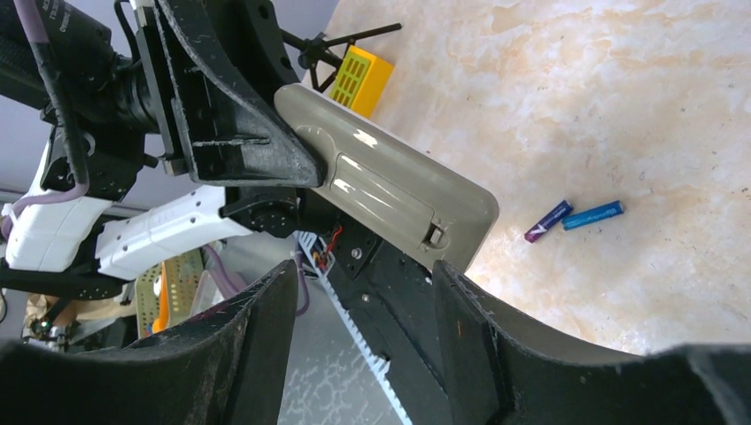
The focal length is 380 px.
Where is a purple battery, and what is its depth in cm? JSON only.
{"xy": [564, 208], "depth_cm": 29.8}
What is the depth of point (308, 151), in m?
0.189
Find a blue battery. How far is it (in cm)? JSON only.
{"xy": [611, 210], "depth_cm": 27.2}
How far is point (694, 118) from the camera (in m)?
0.251
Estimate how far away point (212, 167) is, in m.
0.217
